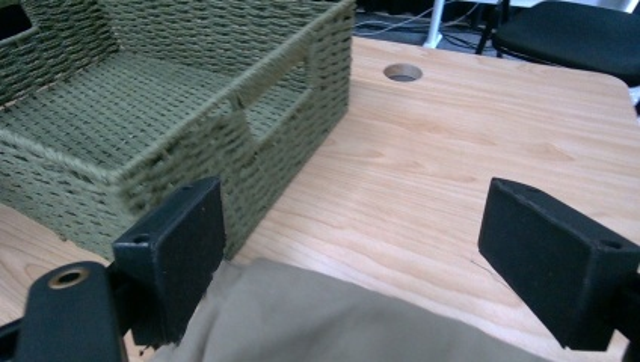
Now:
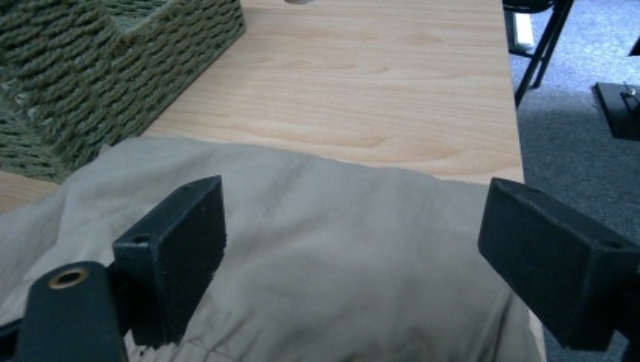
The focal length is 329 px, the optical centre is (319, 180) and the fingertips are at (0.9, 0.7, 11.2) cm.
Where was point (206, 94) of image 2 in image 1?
[314, 192]
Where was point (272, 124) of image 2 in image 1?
[393, 250]
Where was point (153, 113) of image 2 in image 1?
[261, 213]
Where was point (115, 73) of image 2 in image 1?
[241, 183]
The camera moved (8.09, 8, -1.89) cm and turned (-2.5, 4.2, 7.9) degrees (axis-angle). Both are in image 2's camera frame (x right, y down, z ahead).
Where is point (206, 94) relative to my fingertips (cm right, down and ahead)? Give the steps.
In image 1: (314, 192)
Lens distortion: small
Corrected for the turn = (314, 192) rotated by (2.5, -4.2, -7.9) degrees = (291, 180)
Shift in y = 180 - 94 = 86 px
Pixels from centre = 180 - 180 = 0 px
Depth = (focal length * move down - pixels from centre * move ahead) / shift = (329 * 8 - 0 * (-1.89)) / 86 = (2632 - 0) / 86 = 2632 / 86 = 30.6 cm
Right of the camera = (x - centre x) * depth / focal length = (206 - 319) * 30.6 / 329 = -10.5 cm
Down from the camera = (y - centre y) * depth / focal length = (94 - 180) * 30.6 / 329 = -8.0 cm
Offset = (right, down, depth) - fingertips = (-10.5, -8.0, 30.6) - (0.9, 0.7, 11.2) = (-11.4, -8.7, 19.4) cm
Between the fingers? no
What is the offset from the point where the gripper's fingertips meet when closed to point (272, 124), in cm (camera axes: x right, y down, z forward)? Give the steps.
In image 1: (393, 250)
Lens distortion: small
Corrected for the turn = (393, 250) rotated by (2.5, -4.2, -7.9) degrees = (375, 225)
Shift in x = 375 - 272 = 103 px
Pixels from centre = 375 - 319 = 56 px
Depth = (focal length * move right - pixels from centre * move ahead) / shift = (329 * 8.09 - 56 * (-1.89)) / 103 = (2661.61 - (-105.84)) / 103 = 2767.45 / 103 = 26.9 cm
Right of the camera = (x - centre x) * depth / focal length = (272 - 319) * 26.9 / 329 = -3.8 cm
Down from the camera = (y - centre y) * depth / focal length = (124 - 180) * 26.9 / 329 = -4.6 cm
Offset = (right, down, depth) - fingertips = (-3.8, -4.6, 26.9) - (0.9, 0.7, 11.2) = (-4.7, -5.3, 15.7) cm
Between the fingers? no
